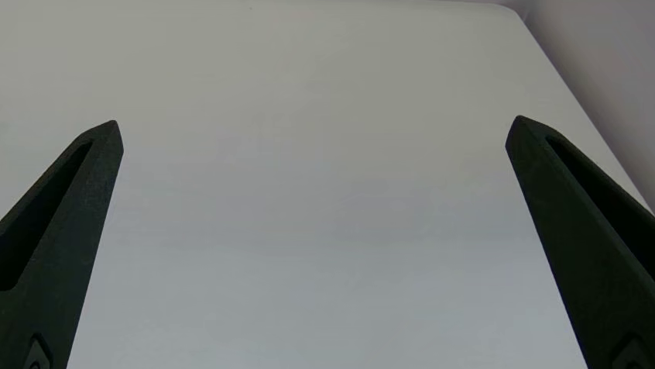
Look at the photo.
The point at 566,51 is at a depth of 63.6 cm.
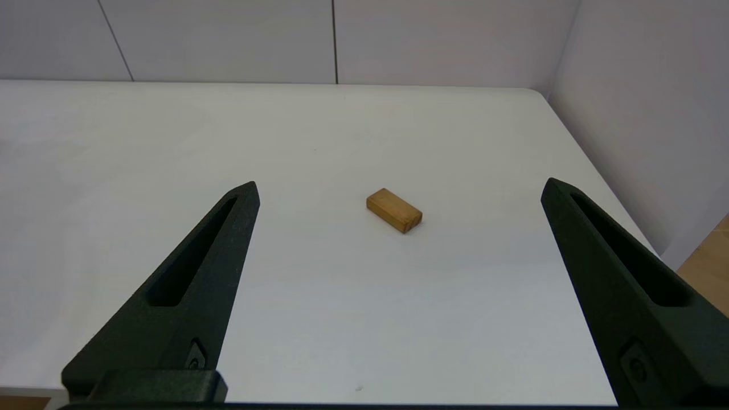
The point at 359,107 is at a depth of 60.8 cm.
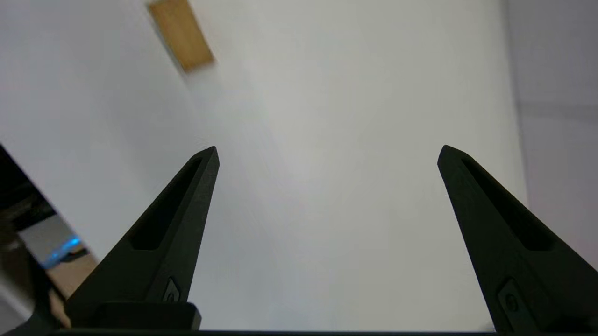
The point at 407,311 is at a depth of 58.4 cm.
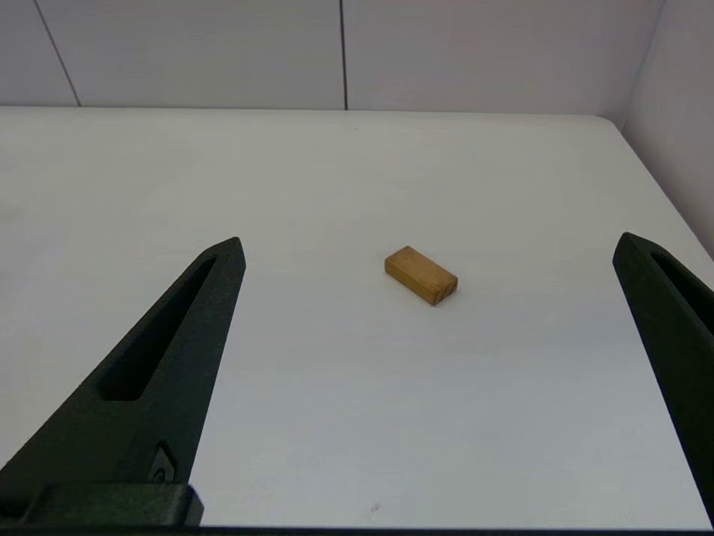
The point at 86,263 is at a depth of 42.6 cm.
